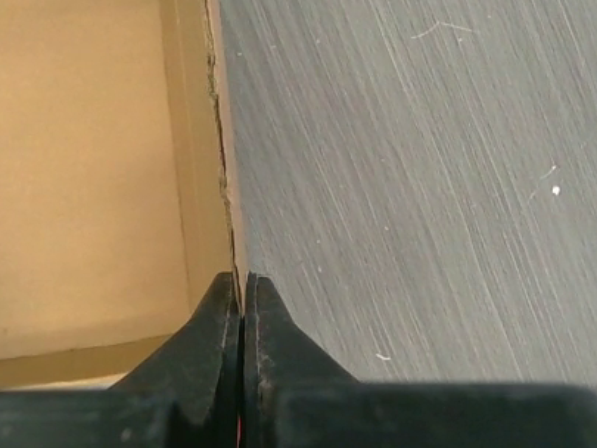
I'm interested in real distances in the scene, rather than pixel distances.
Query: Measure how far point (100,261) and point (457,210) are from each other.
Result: approximately 28.4 cm
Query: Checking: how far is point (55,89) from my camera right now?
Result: approximately 36.6 cm
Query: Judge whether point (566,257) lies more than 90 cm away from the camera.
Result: no
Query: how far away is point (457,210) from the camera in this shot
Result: approximately 48.5 cm
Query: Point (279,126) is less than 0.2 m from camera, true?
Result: no
